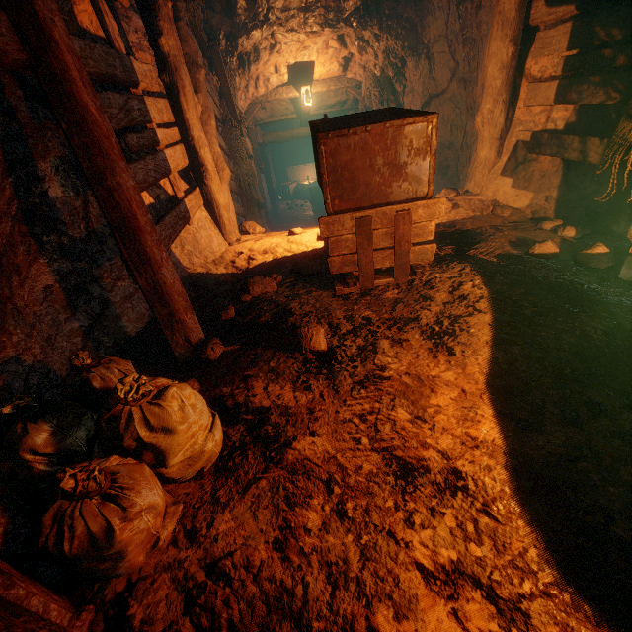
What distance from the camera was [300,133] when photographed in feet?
39.1

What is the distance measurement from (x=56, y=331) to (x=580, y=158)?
5.46 m

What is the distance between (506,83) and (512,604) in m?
5.36

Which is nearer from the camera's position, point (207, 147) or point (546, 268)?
point (546, 268)

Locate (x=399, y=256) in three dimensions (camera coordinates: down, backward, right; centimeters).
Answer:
(-60, -318, 84)

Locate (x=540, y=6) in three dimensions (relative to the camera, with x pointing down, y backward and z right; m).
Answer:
(-3.53, -3.61, 2.56)

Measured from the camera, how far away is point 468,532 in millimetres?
1543

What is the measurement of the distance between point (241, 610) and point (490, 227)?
15.4ft

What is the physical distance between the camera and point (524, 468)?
1751 mm

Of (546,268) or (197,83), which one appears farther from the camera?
(197,83)

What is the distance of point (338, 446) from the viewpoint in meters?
1.99

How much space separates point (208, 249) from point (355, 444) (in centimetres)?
346

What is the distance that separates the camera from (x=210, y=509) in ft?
5.70

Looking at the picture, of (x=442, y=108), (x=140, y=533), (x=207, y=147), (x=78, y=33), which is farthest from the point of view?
(x=442, y=108)

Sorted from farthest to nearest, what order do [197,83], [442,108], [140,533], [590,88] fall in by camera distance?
[442,108] → [197,83] → [590,88] → [140,533]

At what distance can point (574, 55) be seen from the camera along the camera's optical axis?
3.36m

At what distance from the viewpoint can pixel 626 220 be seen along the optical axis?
3.55 metres

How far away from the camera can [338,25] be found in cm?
725

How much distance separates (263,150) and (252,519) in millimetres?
16755

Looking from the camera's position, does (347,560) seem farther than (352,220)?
No

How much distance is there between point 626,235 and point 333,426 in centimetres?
408

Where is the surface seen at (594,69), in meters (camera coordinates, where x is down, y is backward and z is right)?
(-2.68, -3.44, 3.03)

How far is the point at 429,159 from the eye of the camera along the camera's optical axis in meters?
2.81
